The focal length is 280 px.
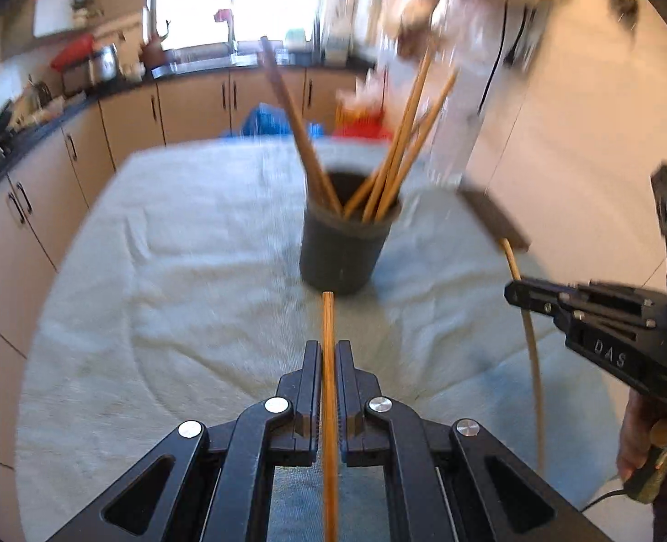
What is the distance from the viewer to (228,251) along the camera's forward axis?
29.7cm

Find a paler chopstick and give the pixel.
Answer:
[532,346]

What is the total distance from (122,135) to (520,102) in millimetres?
1685

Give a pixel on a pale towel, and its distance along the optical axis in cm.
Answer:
(171,269), 26.6 cm

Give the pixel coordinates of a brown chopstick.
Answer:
(328, 319)

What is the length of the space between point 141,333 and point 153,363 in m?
0.035

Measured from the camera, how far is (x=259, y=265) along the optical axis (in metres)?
0.289

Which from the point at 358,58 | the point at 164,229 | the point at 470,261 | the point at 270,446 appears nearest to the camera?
the point at 270,446

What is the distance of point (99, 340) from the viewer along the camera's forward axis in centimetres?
19.4

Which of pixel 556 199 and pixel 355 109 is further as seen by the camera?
pixel 355 109

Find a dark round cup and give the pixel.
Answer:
(342, 251)

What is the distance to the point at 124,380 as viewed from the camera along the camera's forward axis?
0.178 metres

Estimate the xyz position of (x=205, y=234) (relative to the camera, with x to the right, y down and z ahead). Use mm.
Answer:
(-152, -44, 310)

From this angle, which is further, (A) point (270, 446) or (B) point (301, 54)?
(B) point (301, 54)

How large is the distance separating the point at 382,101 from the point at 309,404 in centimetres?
132.4

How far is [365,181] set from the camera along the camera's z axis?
25.2cm

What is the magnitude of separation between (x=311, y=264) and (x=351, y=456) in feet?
0.674

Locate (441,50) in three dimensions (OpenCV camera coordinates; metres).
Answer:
(0.354, -0.719, 0.652)

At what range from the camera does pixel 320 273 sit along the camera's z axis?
25.9 centimetres

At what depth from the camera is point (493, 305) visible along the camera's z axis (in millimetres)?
300

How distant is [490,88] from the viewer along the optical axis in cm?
52.8
